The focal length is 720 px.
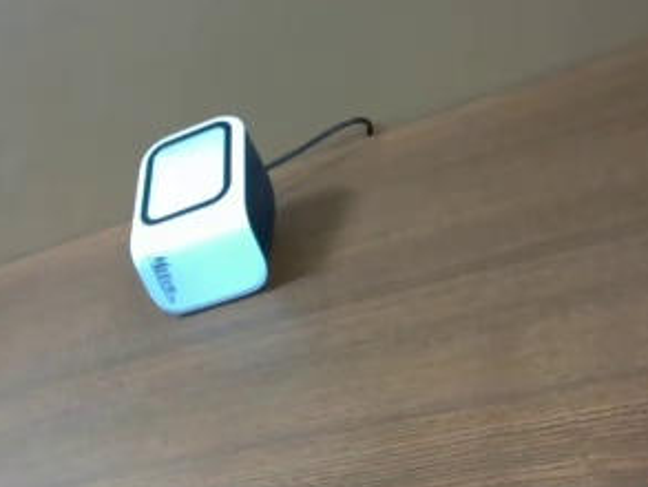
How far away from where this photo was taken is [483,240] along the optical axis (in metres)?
0.427

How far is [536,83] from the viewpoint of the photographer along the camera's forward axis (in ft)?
1.866

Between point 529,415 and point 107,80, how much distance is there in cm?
46.6

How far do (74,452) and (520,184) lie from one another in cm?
31.9

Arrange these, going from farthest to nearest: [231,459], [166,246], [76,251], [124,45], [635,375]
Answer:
[76,251] → [124,45] → [166,246] → [231,459] → [635,375]

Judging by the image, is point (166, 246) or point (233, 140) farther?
point (233, 140)

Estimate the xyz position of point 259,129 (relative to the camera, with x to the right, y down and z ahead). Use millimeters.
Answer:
(-57, -100, 629)

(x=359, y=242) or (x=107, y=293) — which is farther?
(x=107, y=293)

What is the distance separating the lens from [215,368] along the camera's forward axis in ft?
1.424

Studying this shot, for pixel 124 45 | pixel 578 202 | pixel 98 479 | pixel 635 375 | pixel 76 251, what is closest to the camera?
pixel 635 375

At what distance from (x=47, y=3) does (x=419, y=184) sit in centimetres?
34.3

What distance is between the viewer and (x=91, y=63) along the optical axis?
60.9 cm

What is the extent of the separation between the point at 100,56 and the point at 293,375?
35.7 centimetres

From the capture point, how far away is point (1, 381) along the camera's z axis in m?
0.532

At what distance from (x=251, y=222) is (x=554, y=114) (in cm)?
23.2

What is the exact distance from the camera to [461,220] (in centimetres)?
45.5

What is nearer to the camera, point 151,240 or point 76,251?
point 151,240

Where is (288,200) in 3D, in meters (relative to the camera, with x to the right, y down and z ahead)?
(-0.029, -0.035, 0.583)

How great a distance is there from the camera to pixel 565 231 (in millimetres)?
403

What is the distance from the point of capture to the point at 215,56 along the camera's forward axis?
0.594 meters

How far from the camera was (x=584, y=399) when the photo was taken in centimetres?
30.4

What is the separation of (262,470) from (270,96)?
35.2cm

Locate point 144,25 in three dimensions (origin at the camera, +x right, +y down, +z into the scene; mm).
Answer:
(-148, -180, 586)
